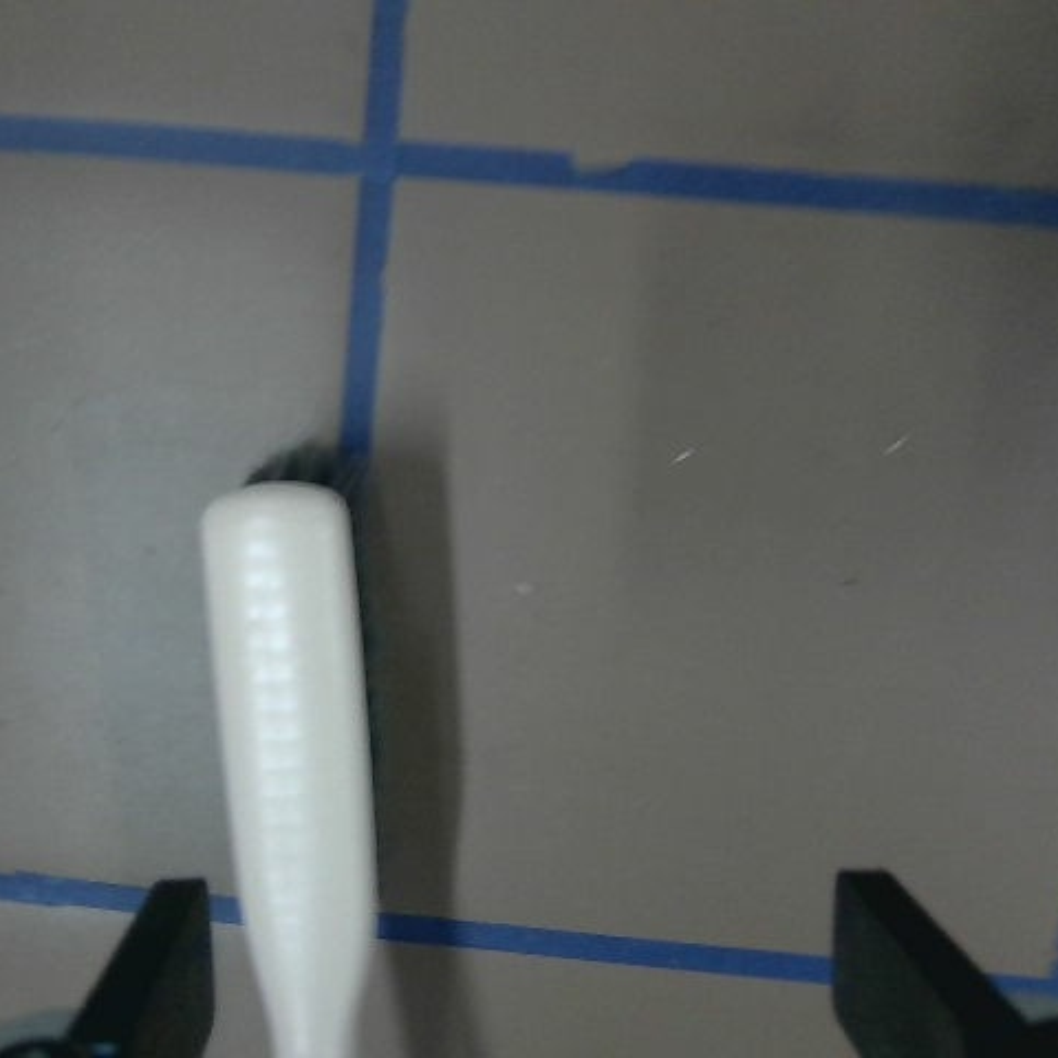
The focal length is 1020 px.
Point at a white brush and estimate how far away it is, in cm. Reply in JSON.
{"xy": [278, 552], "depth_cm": 25.5}
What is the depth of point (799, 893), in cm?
33.2
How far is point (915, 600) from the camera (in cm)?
31.1
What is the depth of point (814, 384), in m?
0.30
